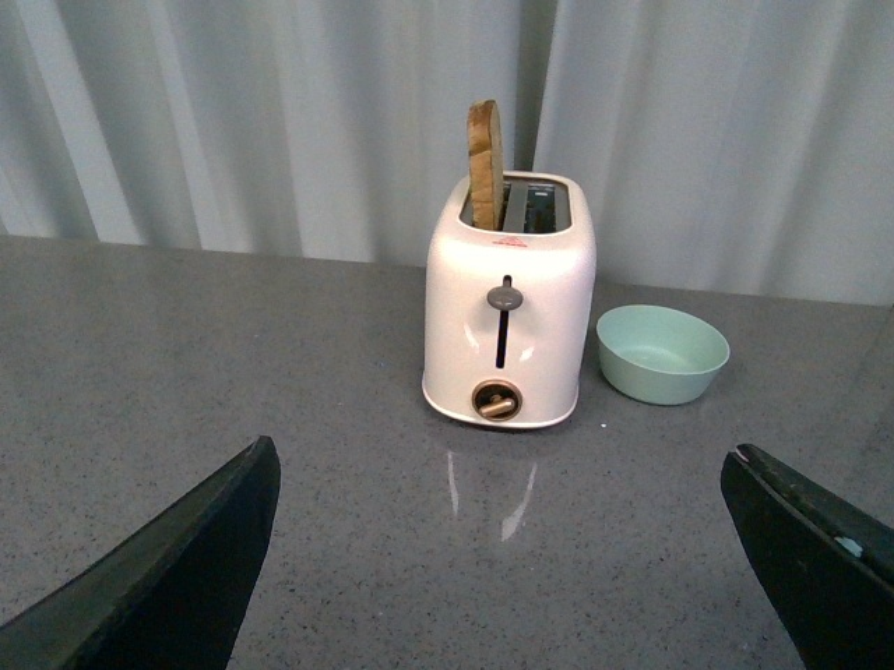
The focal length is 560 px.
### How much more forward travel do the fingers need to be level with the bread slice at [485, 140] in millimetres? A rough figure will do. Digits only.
355

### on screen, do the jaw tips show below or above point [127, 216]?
below

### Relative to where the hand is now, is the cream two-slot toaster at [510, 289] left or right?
right

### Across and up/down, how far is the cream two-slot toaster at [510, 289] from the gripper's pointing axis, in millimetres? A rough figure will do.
right 34; down 84

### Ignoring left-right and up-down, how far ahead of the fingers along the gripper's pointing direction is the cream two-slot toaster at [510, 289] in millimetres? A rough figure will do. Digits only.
258

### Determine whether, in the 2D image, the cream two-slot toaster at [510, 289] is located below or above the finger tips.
above

